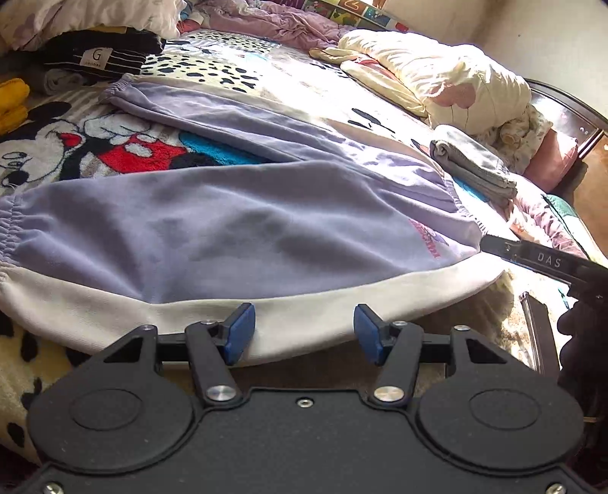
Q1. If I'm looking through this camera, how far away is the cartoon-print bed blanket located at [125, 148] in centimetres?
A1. 21.3

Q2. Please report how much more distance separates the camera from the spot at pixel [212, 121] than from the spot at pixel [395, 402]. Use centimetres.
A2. 23.5

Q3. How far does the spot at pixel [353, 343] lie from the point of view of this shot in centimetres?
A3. 17.5

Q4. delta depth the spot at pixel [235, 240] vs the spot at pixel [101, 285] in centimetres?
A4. 6.3

